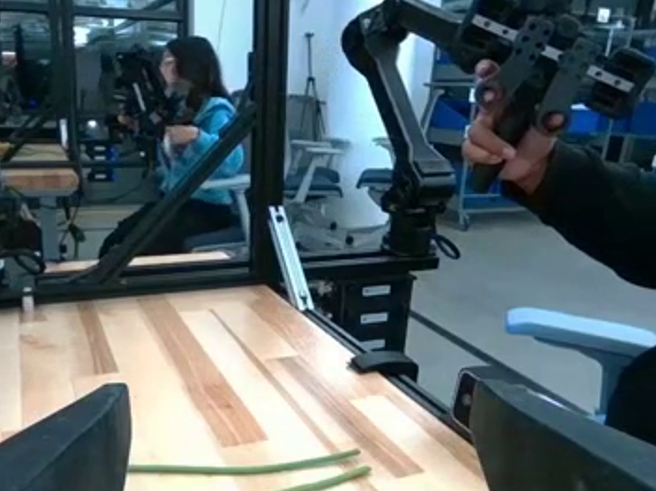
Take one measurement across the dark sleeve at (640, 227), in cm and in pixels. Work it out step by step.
Actual size ≈ 11.0 cm
Endpoints: (634, 281), (647, 172)
Apparent size = √((647 − 634)² + (281 − 172)²) = 110 px
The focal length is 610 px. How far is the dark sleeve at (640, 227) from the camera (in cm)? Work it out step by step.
Distance = focal length × actual size ÷ apparent size = 610 × 11.0 ÷ 110 = 61.0 cm
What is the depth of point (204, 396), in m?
0.559
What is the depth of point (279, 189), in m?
0.852
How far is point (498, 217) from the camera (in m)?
5.099
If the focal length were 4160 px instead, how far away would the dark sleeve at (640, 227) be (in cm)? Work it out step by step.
Distance = focal length × actual size ÷ apparent size = 4160 × 11.0 ÷ 110 = 416.0 cm
